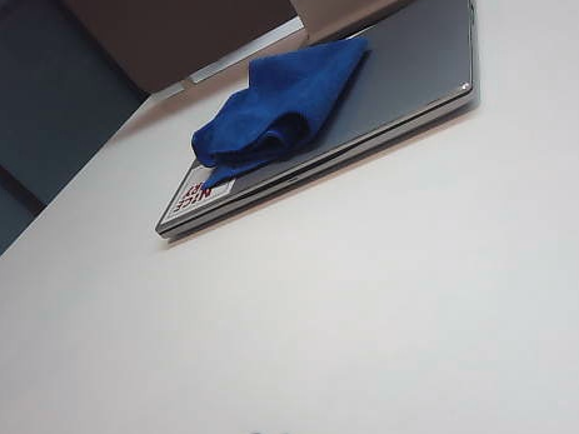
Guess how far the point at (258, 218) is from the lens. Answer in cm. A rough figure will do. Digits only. 48
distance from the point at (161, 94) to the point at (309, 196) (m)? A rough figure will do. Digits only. 0.87
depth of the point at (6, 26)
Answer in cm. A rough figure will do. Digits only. 269
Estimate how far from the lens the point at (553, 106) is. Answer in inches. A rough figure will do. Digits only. 14
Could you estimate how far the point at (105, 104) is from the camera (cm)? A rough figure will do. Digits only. 301
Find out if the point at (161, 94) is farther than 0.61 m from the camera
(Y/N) Y
